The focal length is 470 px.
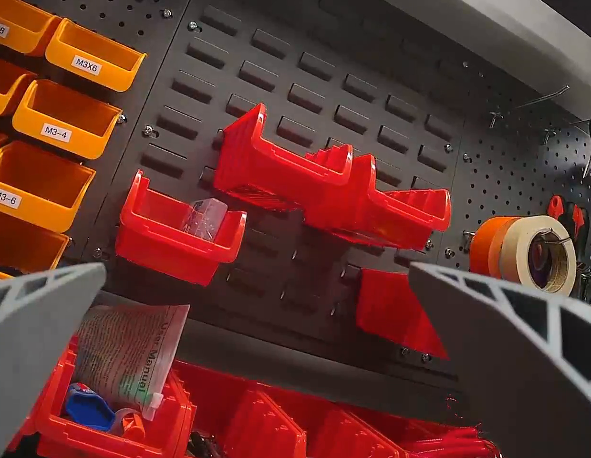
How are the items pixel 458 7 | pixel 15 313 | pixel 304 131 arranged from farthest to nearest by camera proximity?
pixel 458 7 > pixel 304 131 > pixel 15 313

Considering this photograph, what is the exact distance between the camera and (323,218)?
54.4cm

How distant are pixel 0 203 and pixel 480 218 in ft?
2.130

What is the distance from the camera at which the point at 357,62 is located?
0.649 metres

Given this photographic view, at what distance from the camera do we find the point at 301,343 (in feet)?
1.967

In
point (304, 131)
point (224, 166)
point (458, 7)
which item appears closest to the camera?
point (224, 166)

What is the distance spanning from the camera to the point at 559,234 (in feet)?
1.982

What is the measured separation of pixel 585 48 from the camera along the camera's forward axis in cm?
104.5

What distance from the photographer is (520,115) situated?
2.555 ft

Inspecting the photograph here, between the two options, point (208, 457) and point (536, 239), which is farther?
point (536, 239)

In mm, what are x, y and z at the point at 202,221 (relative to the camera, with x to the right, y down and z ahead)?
(-85, -4, 431)

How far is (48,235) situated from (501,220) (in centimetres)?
56.4

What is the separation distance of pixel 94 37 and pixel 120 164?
148mm

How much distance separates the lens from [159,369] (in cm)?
40.1

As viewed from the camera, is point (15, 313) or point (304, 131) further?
point (304, 131)

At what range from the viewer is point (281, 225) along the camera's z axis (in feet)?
1.946

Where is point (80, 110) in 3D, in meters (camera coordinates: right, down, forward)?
(-0.236, -0.125, 0.476)

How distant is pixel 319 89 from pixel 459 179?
26.2 cm

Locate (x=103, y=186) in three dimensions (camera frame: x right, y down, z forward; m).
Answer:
(-0.216, -0.043, 0.507)

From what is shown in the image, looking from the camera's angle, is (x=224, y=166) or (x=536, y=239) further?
(x=536, y=239)

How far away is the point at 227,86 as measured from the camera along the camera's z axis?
569 mm

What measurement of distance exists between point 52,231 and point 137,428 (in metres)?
0.190

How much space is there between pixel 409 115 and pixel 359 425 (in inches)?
16.66
